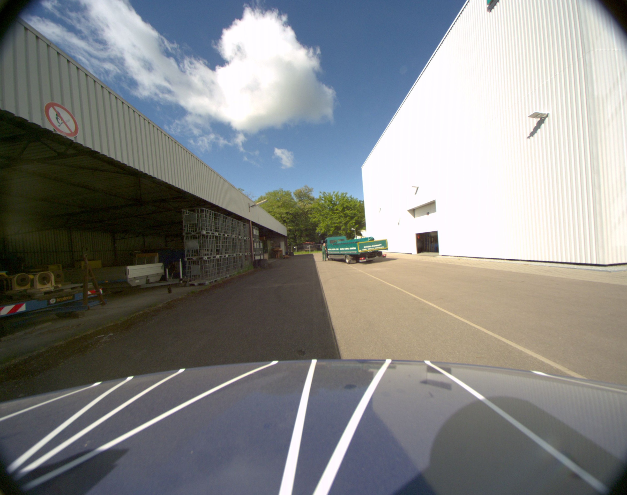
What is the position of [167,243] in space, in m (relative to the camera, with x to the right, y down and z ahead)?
(-19.38, -0.90, 28.96)

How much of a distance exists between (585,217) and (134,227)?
96.9ft

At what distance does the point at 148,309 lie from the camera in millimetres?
6572

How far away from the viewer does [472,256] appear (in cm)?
1322

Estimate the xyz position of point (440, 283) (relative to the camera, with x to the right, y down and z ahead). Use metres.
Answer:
(4.75, 1.25, 8.33)

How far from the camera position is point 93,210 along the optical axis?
1361 cm

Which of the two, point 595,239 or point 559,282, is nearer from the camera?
point 559,282

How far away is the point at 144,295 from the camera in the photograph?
904 cm

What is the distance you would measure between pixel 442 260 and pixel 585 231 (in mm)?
7656

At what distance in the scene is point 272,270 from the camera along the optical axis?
53.5 feet

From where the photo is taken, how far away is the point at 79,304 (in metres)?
5.32

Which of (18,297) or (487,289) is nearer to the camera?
(18,297)

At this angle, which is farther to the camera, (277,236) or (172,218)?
(277,236)

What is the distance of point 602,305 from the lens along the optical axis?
15.5 ft

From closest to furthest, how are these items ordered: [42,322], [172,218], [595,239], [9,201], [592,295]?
[42,322] < [592,295] < [595,239] < [9,201] < [172,218]

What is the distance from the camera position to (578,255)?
7.96 meters

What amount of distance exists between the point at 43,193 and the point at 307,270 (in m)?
13.9

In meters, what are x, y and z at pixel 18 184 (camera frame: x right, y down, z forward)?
(-12.22, -2.69, 9.08)

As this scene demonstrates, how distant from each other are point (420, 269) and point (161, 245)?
29.8 metres

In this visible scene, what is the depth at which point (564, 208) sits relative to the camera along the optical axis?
829cm

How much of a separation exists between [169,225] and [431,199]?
77.0ft

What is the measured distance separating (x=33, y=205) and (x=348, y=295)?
55.0 ft

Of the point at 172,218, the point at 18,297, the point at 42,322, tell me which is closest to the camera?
the point at 18,297
